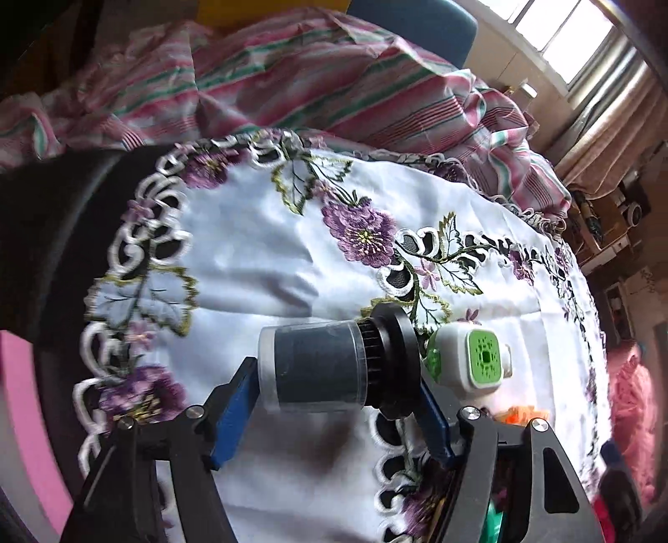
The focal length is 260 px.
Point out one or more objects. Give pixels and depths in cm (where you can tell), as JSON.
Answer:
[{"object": "white plug", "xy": [468, 361], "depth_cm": 13.2}, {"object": "round jar", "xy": [317, 368], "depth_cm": 10.0}, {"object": "pink box", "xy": [17, 401]}, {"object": "white cloth", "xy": [259, 259], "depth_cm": 15.8}]

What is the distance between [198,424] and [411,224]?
21.6 cm

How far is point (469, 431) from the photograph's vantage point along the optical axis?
0.065 m

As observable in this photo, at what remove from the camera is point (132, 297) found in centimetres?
12.0

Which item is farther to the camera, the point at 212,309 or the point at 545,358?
the point at 545,358

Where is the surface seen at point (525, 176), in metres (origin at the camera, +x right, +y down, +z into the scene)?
(0.327, -0.196, 0.307)

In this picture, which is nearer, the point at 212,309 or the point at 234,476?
the point at 234,476

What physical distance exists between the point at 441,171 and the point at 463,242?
4.49 inches

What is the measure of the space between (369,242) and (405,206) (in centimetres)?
6.7

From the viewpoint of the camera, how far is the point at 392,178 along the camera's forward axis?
0.782ft

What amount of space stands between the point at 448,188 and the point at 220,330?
26.9 cm

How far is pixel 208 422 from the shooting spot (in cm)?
7.0

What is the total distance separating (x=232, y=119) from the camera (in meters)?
0.287

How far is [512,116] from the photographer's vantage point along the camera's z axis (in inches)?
11.53

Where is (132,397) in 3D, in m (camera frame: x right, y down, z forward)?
(-0.107, 0.057, 0.099)

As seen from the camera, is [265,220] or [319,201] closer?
[265,220]

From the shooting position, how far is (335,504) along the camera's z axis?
0.110 meters

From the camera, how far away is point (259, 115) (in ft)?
1.019
